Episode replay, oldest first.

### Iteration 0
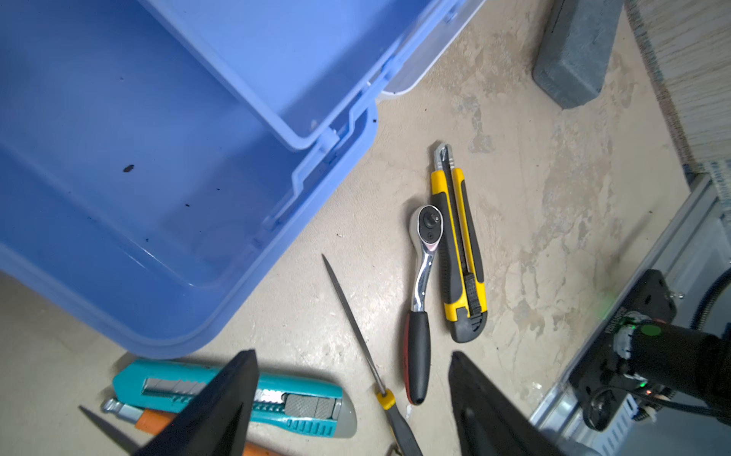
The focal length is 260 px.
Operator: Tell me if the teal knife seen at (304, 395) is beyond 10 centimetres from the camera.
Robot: Yes

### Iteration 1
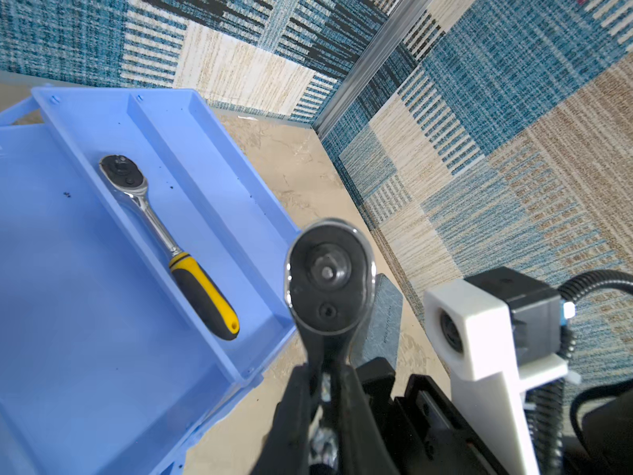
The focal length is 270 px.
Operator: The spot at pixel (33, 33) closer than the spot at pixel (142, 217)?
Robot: No
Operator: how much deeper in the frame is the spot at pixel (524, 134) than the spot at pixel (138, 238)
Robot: 24.7 centimetres
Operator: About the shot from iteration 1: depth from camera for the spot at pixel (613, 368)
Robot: 39.7 centimetres

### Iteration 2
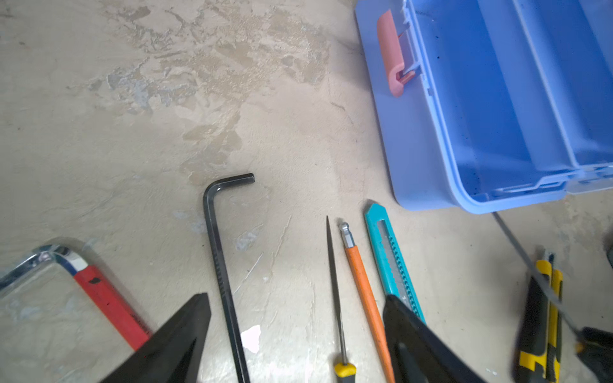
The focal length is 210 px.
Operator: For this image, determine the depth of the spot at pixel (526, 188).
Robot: 18.4 centimetres

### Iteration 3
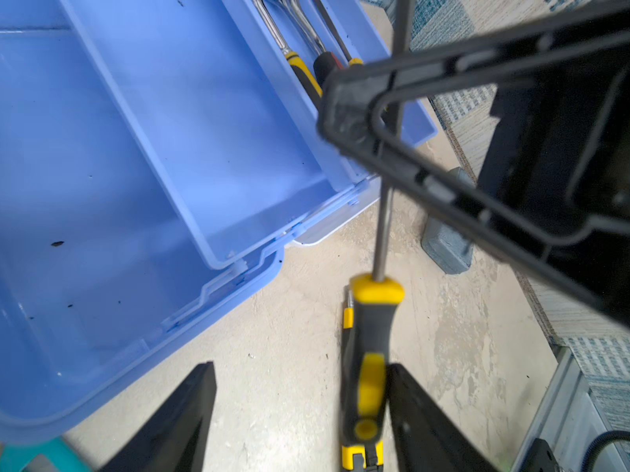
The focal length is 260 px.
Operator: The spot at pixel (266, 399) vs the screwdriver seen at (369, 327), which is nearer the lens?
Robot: The screwdriver seen at (369, 327)
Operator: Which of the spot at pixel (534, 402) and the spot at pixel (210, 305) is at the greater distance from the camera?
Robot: The spot at pixel (534, 402)
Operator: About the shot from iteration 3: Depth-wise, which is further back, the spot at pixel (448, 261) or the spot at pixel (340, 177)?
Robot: The spot at pixel (448, 261)
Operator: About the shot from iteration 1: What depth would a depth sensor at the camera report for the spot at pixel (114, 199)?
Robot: 18.7 centimetres
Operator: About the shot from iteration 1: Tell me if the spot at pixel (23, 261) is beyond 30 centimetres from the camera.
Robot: No
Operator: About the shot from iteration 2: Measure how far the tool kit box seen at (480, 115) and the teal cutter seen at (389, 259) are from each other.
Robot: 20.6 centimetres
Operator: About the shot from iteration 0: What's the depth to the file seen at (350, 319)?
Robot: 20.3 centimetres
